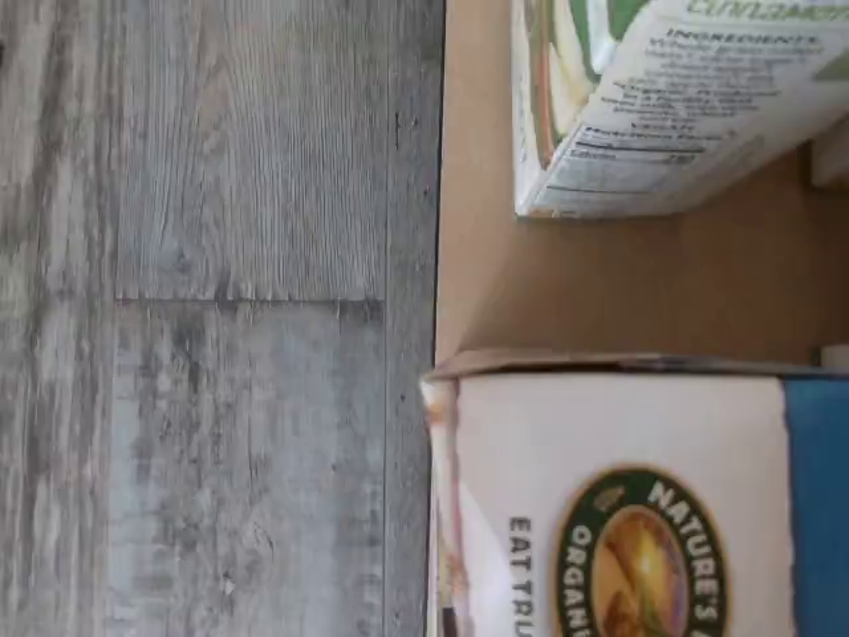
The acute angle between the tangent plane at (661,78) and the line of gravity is 0 deg.
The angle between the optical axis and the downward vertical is 5 deg.
